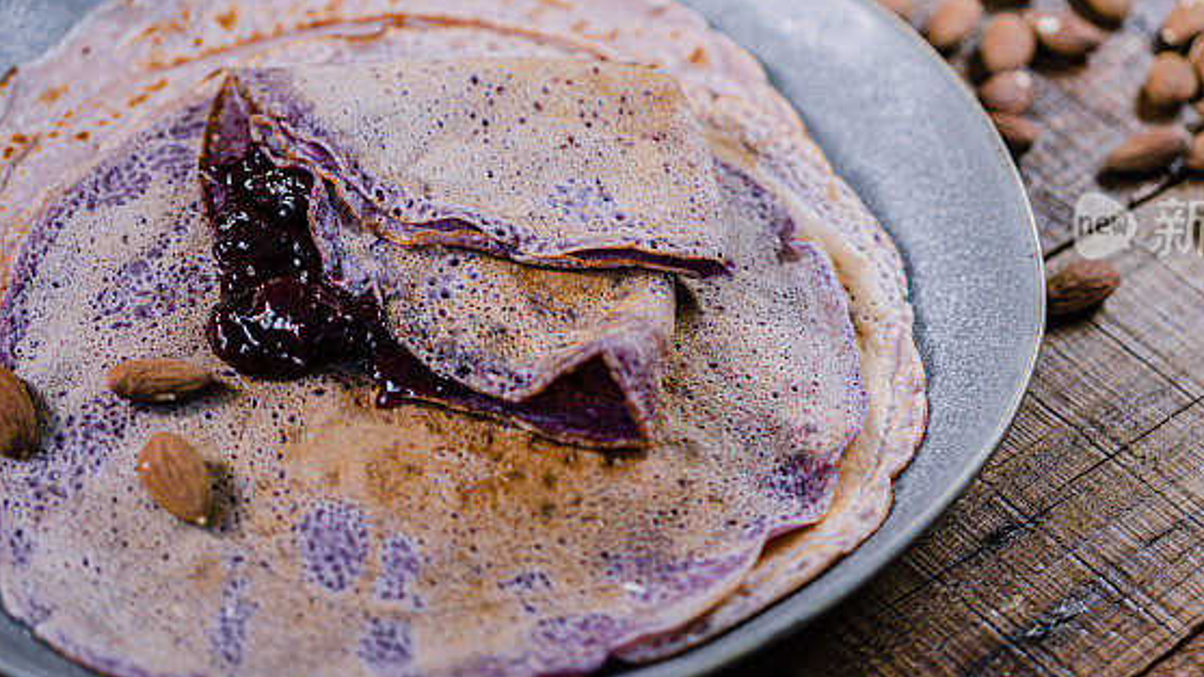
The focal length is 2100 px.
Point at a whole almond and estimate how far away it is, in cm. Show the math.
Pixel: (158, 379)
Opposite edges: (106, 377), (217, 379)
Apparent size = √((217 - 106)² + (379 - 377)²) = 111 px
True size ≈ 2.3 cm
Depth = focal length × true size / apparent size = 2100 × 2.3 / 111 = 43.5 cm
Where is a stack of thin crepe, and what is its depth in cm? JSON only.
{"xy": [457, 286], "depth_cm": 44.9}
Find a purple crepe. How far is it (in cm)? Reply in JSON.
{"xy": [385, 487], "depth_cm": 42.6}
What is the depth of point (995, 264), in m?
0.48
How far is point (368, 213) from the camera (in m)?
0.46
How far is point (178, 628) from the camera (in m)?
0.40
